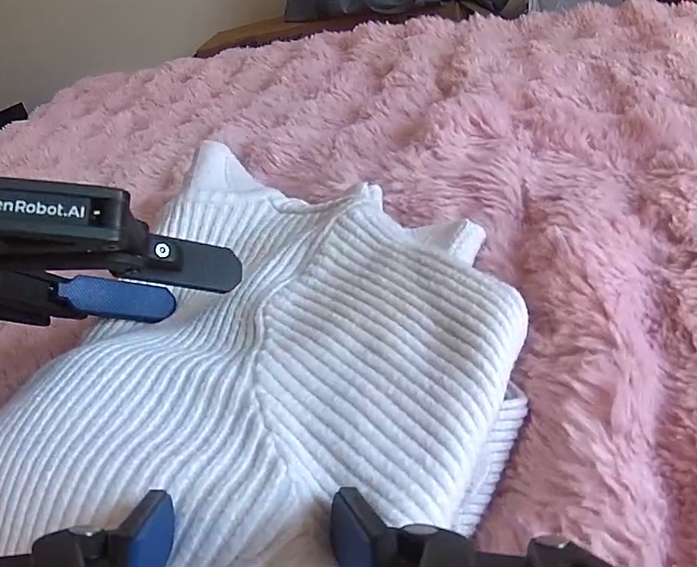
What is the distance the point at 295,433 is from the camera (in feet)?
0.525

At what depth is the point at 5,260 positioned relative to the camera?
17.1 centimetres

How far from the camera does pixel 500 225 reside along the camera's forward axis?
0.932 ft

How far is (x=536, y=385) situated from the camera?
0.659 feet

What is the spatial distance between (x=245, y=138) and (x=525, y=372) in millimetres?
326

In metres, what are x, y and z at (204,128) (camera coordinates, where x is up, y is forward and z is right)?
(0.147, 0.534, -0.130)

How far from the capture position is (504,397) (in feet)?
0.646

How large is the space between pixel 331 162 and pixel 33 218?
0.244 m

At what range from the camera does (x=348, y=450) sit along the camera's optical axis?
0.157 metres

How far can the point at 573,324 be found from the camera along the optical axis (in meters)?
0.215

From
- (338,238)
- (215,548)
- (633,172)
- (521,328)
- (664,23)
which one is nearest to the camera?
(215,548)

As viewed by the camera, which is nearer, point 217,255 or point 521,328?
point 521,328

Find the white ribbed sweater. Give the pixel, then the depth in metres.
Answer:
(251, 396), 0.173 metres

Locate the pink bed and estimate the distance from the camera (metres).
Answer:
[692, 251], 0.239 metres

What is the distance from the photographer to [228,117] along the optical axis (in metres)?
0.520

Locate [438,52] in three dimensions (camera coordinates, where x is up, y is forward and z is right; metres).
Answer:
(0.238, 0.583, 0.098)

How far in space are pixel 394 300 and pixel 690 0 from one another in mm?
1352

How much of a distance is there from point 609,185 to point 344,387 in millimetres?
203

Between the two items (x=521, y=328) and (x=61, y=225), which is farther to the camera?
(x=521, y=328)
